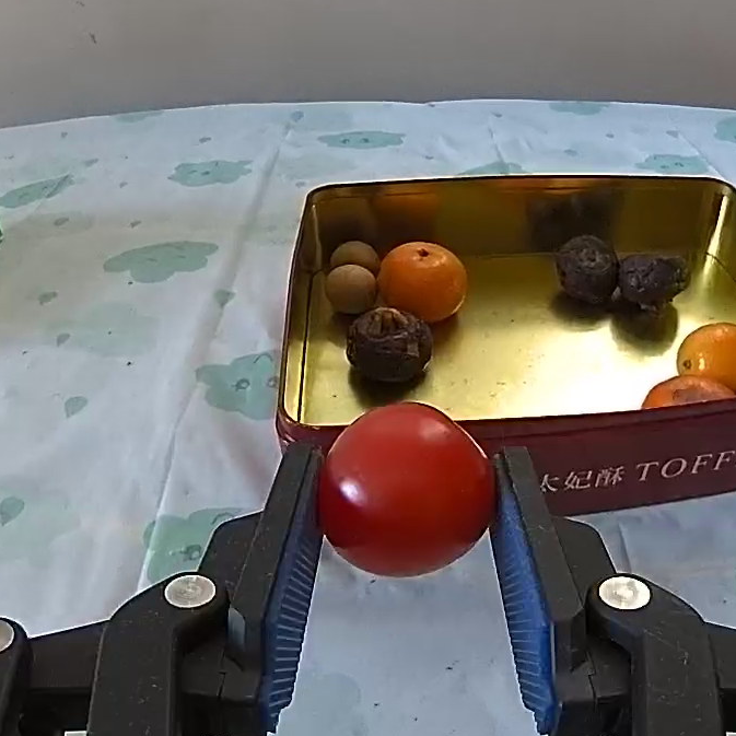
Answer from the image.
From the camera, how far is the wrinkled dark fruit at 385,341?
Options: 179 mm | 112 mm | 285 mm
285 mm
I'm wondering whether the red tomato at 409,489 is less wide than 18 mm.
Options: Yes | No
No
How wide should I open the fingers to get around the wrinkled dark fruit at 385,341?
Options: 55 mm | 37 mm | 25 mm | 82 mm
37 mm
I need to know which of the red tomato at 409,489 and the large orange at 421,277 is farther from the camera.
Options: the large orange | the red tomato
the large orange
